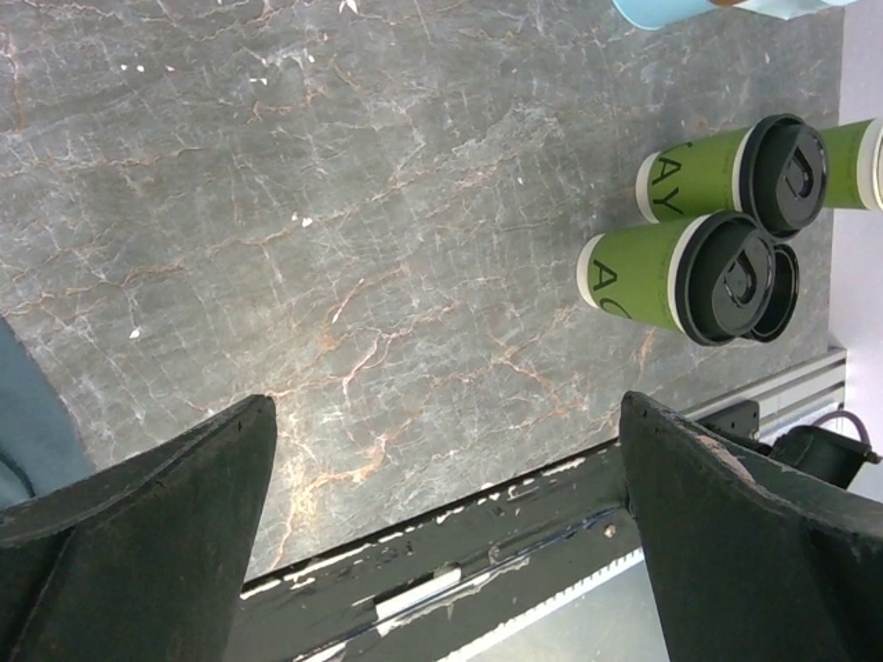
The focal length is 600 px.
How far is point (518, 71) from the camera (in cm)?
41.6
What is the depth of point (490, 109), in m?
0.41
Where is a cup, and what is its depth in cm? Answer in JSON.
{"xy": [676, 275], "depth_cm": 38.3}
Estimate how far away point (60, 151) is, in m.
0.28
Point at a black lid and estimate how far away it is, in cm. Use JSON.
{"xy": [789, 286], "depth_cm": 55.0}
